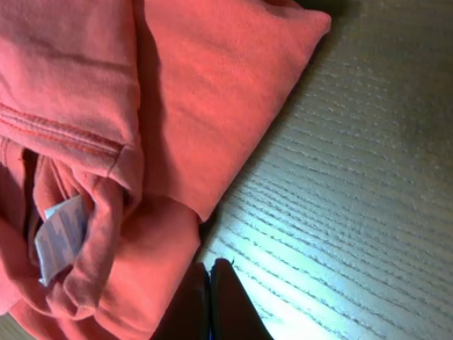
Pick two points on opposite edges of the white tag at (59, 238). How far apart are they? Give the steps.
Physical size ≈ 2.0 cm
Endpoints: (38, 230), (79, 247)
Size in the image = sqrt((79 - 38)^2 + (247 - 230)^2) = 44 px
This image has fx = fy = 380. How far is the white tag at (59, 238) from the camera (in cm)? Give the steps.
Distance from the camera = focal length * physical size / size in the image = 380 * 2.0 / 44 = 17.3 cm
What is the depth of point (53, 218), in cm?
17.4
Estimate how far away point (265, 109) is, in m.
0.169
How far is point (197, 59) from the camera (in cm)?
17.5
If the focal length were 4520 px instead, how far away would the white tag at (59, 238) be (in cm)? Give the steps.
Distance from the camera = focal length * physical size / size in the image = 4520 * 2.0 / 44 = 205.5 cm
